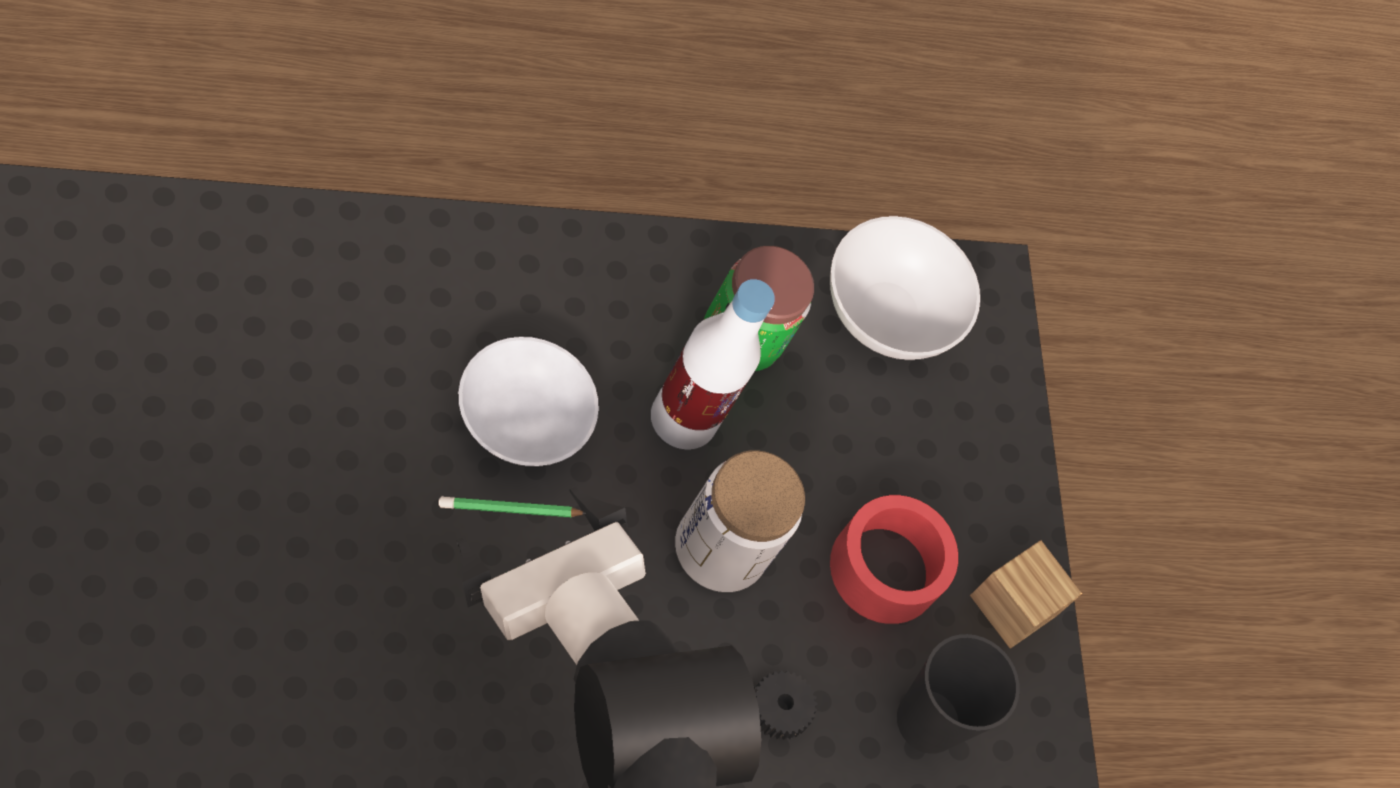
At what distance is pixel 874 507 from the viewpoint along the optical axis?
1.98 meters

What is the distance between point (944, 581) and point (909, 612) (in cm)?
4.0

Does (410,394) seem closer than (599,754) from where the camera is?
No

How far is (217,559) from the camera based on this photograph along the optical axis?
1867 millimetres

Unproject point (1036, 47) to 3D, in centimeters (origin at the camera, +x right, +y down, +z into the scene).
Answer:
(45.2, -46.6, 312.5)

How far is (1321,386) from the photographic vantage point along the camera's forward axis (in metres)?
3.00

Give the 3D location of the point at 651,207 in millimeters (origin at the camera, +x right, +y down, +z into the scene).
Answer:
(-60, -230, 2862)

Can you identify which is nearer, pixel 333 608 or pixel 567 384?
pixel 333 608

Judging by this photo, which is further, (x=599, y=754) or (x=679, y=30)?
(x=679, y=30)

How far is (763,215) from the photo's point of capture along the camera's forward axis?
2.90 m

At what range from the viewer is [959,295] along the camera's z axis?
2.12 meters

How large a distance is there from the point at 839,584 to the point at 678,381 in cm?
22.6

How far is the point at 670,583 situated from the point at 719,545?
0.09 meters

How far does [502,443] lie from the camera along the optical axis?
6.458ft

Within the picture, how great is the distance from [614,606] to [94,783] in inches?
16.70

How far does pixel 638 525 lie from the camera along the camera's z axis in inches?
77.71

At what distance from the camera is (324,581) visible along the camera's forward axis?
6.173ft
